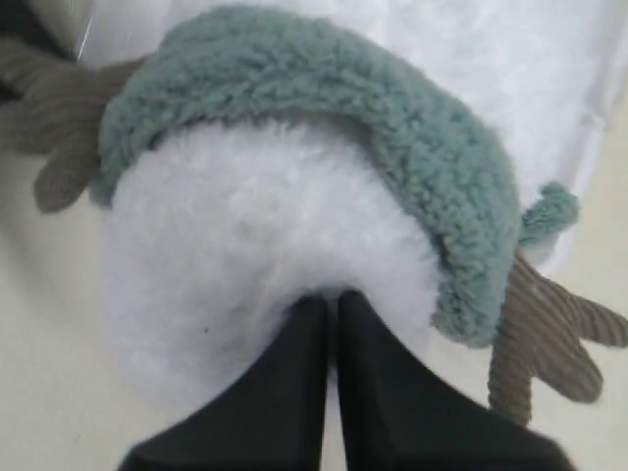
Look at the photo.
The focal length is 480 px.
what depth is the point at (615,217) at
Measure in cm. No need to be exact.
24 centimeters.
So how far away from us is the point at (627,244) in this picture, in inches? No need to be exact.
10 inches.
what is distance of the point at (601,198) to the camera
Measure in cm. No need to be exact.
24 centimeters.
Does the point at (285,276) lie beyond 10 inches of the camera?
No.
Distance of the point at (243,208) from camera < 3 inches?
No.
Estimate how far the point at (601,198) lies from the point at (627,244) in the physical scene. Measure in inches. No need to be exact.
1 inch.
